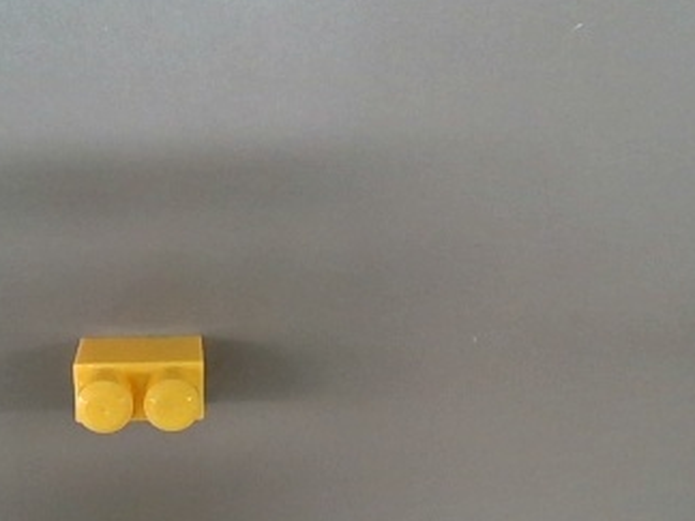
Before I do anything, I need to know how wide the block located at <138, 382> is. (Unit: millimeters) 44 mm
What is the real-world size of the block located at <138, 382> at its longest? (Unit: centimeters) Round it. 6 cm
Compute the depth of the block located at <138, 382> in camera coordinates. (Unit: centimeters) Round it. 40 cm
